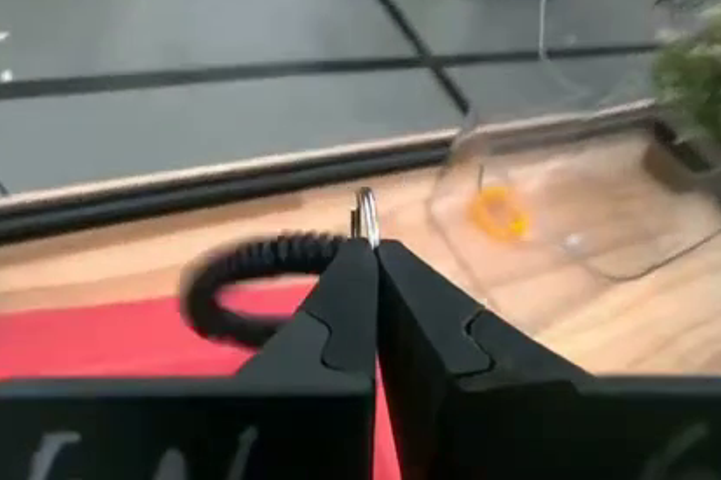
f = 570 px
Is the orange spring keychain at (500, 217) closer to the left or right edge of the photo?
Right
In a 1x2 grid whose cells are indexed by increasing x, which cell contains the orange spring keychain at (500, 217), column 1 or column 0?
Column 1
